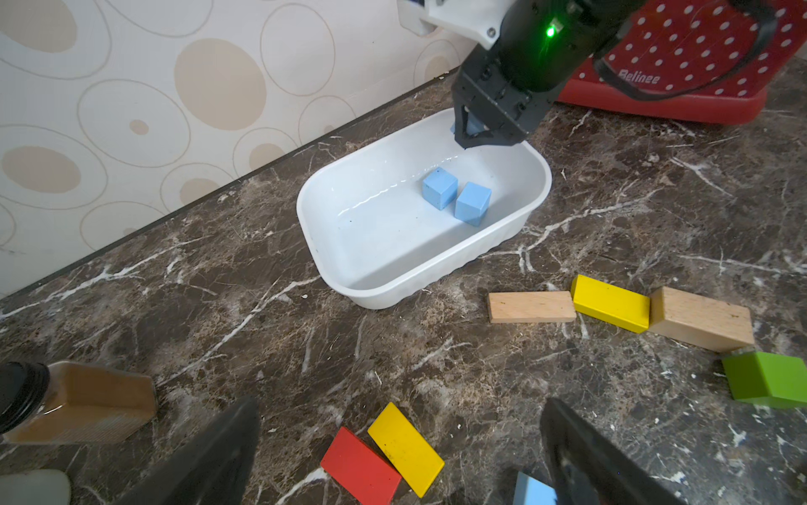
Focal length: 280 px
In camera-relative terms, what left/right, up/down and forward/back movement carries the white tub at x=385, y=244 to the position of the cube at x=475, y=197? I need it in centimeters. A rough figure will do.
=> right 10 centimeters, up 5 centimeters, back 2 centimeters
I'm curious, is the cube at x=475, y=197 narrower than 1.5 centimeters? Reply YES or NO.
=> NO
